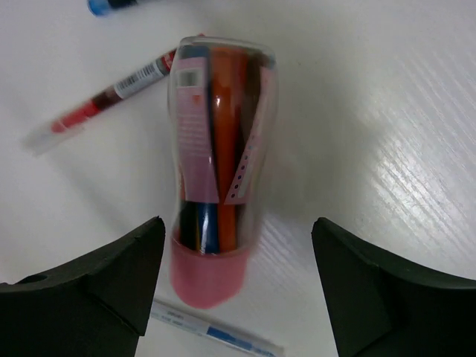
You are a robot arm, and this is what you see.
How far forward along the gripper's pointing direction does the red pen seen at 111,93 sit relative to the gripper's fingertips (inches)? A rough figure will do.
Still 3 in.
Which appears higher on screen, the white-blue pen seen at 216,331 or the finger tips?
In the picture, the finger tips appear higher than the white-blue pen seen at 216,331.
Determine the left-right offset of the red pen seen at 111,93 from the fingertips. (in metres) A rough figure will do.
About 0.07 m left.
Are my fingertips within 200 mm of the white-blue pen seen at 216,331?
yes
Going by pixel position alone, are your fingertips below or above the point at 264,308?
In the photo, the fingertips are above the point at 264,308.
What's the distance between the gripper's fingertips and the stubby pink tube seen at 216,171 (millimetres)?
approx 39 mm
